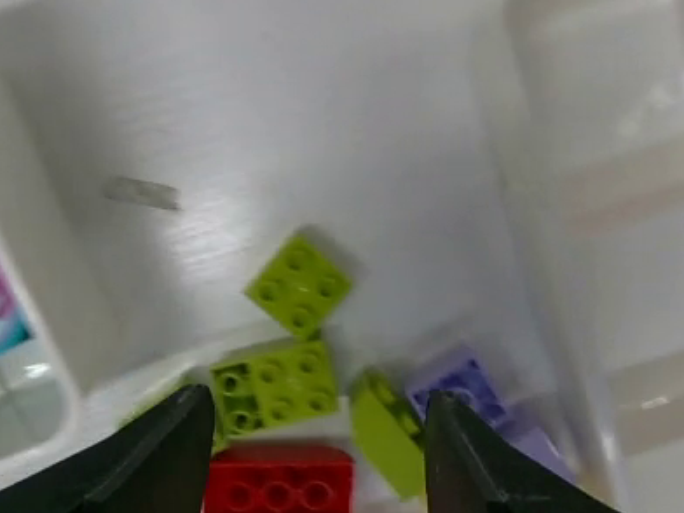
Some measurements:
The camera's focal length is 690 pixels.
the surface at (306, 191)-the surface at (517, 499) closer to camera: surface at (517, 499)
the surface at (7, 259)-the surface at (323, 388) closer to camera: surface at (7, 259)
the surface at (489, 477)-the surface at (334, 471) closer to camera: surface at (489, 477)
